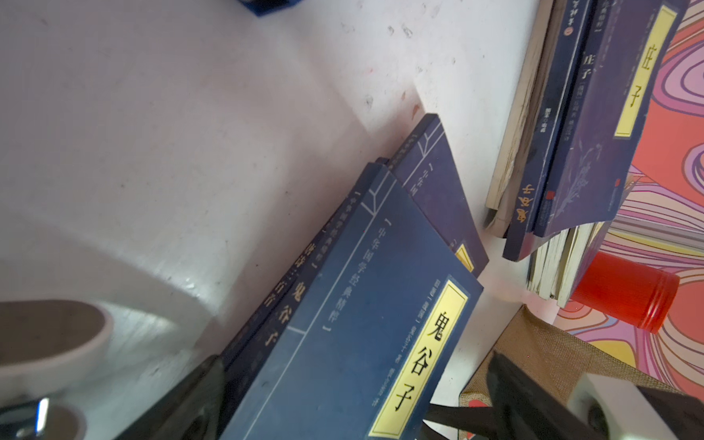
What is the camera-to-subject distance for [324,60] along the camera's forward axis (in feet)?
0.343

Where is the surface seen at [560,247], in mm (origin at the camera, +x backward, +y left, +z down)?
(-338, -267, 33)

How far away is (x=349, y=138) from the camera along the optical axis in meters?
0.122

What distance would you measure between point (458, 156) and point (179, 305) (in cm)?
17.9

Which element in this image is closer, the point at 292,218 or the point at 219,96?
the point at 219,96

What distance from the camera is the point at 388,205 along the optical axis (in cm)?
11.1

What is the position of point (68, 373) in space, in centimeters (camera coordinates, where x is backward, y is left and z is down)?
(-6.1, 6.5, 3.3)

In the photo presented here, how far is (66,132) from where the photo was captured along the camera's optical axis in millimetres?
67

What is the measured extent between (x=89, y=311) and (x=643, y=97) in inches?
15.61

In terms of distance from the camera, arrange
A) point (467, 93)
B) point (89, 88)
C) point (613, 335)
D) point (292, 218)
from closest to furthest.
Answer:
point (89, 88) < point (292, 218) < point (467, 93) < point (613, 335)

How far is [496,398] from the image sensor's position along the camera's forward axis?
8.9 centimetres

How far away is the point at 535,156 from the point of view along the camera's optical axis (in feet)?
0.667

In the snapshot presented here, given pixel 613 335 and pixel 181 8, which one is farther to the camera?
pixel 613 335

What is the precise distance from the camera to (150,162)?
7.9cm

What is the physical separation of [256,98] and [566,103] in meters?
0.218

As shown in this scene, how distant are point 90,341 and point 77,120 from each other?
0.169 feet

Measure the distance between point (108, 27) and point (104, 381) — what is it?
0.098m

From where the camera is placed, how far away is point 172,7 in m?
0.073

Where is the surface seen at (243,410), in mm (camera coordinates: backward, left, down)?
(-91, 37, 61)

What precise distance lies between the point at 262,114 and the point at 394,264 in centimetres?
7.9

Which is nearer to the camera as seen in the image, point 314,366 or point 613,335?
point 314,366

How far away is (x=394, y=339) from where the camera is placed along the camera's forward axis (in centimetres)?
13.5

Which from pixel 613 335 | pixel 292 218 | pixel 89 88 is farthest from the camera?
pixel 613 335
